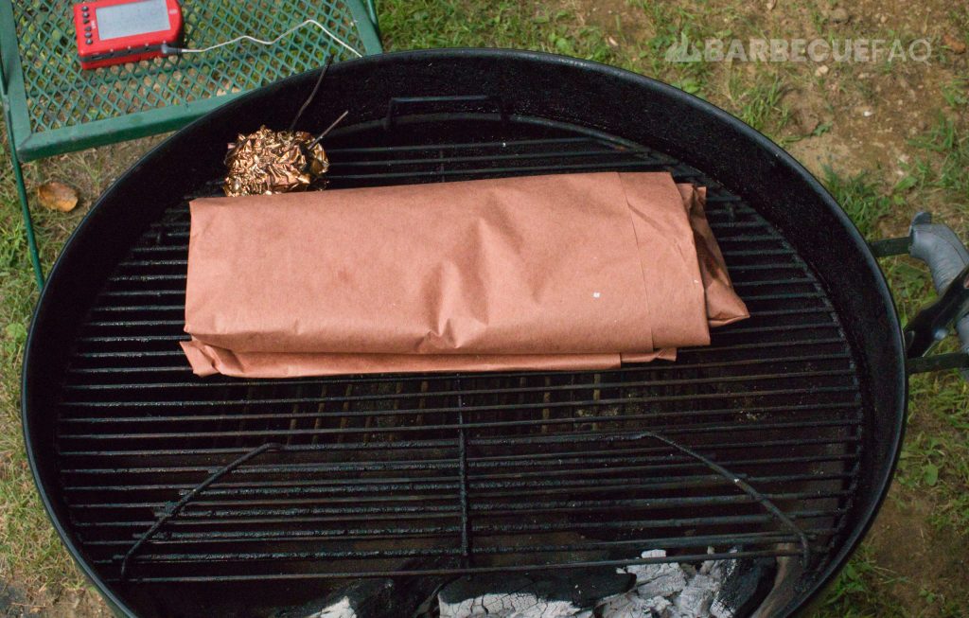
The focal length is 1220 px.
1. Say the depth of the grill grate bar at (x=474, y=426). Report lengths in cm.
77.9
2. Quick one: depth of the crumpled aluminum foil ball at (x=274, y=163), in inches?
32.2
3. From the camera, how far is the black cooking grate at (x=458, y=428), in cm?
79.4
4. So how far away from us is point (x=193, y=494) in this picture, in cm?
77.0
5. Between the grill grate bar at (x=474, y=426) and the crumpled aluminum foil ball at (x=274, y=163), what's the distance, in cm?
22.2
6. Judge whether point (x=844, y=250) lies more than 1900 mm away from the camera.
no
